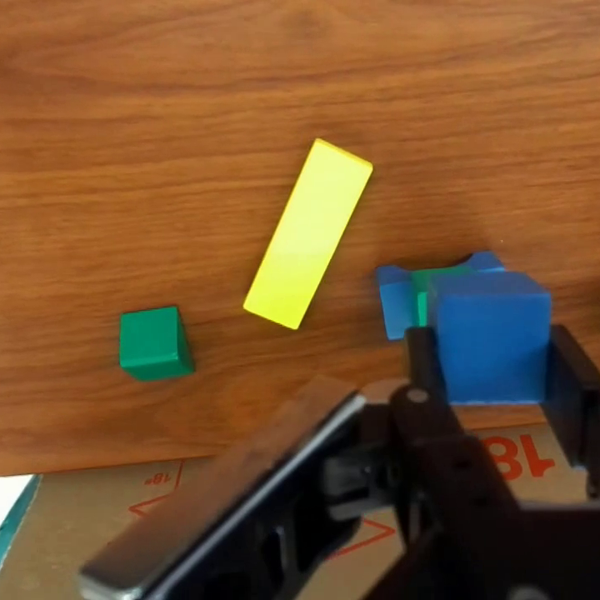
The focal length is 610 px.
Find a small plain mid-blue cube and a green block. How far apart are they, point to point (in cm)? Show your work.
Small plain mid-blue cube: pixel (488, 307), depth: about 15.9 cm
Green block: pixel (155, 355), depth: about 30.0 cm
Offset in the image plane: about 14.4 cm
Depth offset = 30.0 - 15.9 = 14.1 cm
Total distance = sqrt(offset in the image plane^2 + depth offset^2) = sqrt(14.4^2 + 14.1^2) = 20.2 cm
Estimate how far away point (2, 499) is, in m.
1.246
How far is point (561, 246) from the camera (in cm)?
31.2
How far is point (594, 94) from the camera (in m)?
0.286
